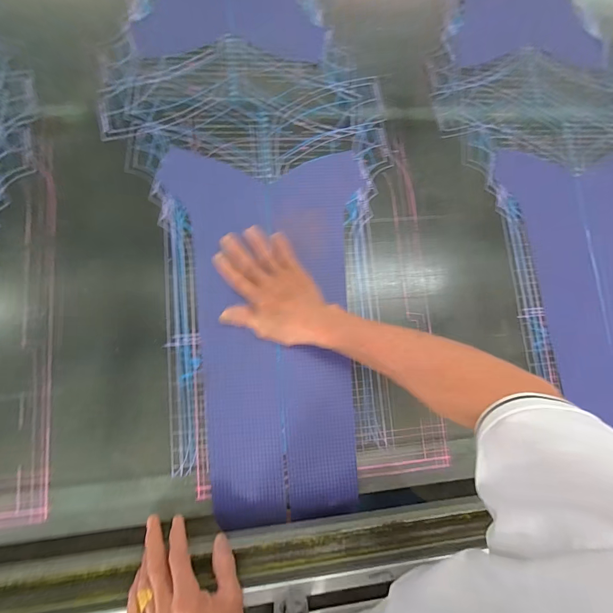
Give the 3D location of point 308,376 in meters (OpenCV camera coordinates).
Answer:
(0.003, 0.091, 0.427)

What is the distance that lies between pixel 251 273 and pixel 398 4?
18.99 inches

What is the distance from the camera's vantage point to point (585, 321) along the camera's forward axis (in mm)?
487

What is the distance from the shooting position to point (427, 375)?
32.9cm

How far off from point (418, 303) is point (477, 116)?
314mm

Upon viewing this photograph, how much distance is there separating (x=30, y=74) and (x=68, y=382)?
0.399 metres

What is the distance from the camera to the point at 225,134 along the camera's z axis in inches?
18.05

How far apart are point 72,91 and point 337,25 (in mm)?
389

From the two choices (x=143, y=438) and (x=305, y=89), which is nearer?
(x=143, y=438)

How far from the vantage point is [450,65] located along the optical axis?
51.3cm

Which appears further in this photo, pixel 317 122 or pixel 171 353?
pixel 317 122

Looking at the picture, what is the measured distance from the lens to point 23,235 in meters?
0.406

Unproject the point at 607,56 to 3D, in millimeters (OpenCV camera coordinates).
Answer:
(500, -415, 547)

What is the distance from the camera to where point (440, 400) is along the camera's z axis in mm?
322

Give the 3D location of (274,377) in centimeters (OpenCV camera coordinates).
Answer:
(-4.1, 9.0, 42.2)

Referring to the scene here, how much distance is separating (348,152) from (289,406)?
14.31 inches

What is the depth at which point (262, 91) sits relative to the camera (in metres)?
0.472

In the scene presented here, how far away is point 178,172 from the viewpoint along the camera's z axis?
17.30 inches

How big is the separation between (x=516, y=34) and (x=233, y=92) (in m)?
0.531

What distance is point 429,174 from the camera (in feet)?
1.591

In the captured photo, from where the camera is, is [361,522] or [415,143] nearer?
[361,522]
